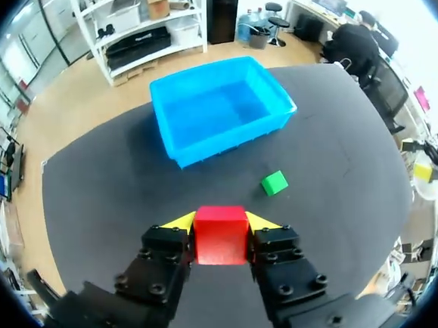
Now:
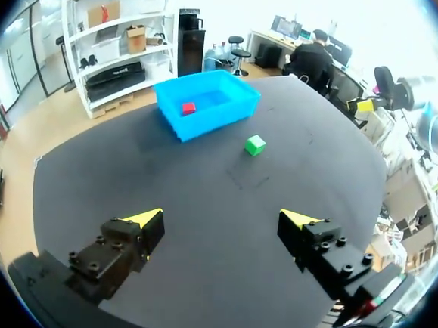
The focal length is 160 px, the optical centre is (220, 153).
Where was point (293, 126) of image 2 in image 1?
[330, 147]
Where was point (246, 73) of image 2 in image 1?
[284, 44]
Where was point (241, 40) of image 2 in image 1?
[279, 8]
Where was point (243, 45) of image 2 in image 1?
[282, 14]
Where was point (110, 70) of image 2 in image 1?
[132, 36]
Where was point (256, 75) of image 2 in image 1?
[294, 47]
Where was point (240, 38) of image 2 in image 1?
[278, 6]
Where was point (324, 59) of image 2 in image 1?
[370, 45]
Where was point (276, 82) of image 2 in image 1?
[318, 75]
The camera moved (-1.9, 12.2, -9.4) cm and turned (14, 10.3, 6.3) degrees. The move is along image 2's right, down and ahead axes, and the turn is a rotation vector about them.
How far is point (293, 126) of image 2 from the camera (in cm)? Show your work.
In image 1: (330, 147)
Lens distortion: too large to triangulate
Depth by eye ≈ 43.7 cm
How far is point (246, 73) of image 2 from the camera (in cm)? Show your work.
In image 1: (284, 44)
Lens distortion: too large to triangulate
Depth by eye ≈ 227.7 cm
